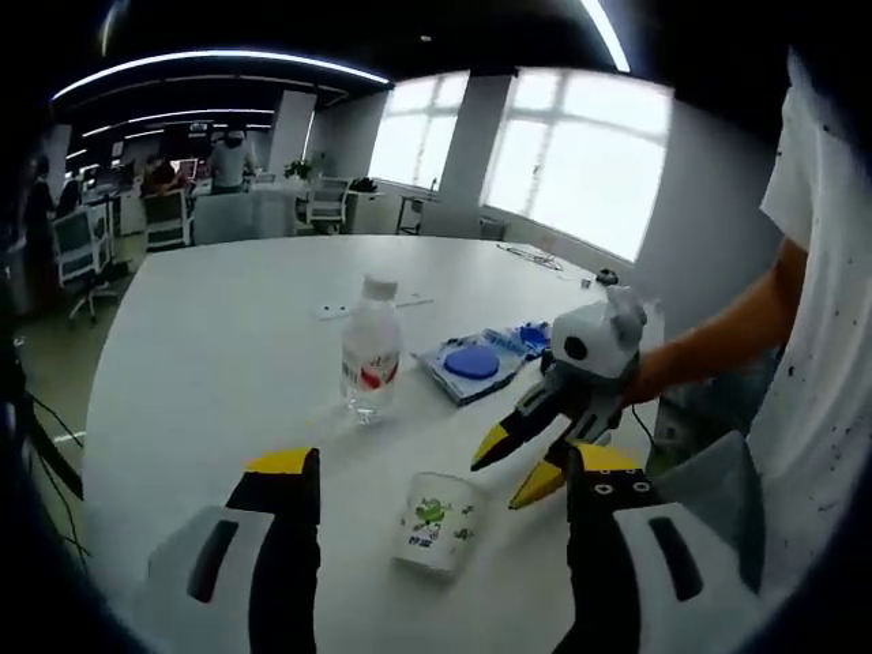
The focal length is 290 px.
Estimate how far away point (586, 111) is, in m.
1.896
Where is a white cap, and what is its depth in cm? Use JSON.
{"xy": [376, 289], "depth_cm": 25.1}
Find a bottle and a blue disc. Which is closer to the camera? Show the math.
Bottle: pixel (371, 337), depth ≈ 26.2 cm
Blue disc: pixel (477, 361), depth ≈ 47.4 cm
Comparison: 26.2 < 47.4
Answer: bottle
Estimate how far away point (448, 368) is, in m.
0.446
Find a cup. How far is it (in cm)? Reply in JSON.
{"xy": [443, 514], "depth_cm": 18.2}
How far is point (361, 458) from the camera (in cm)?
27.1
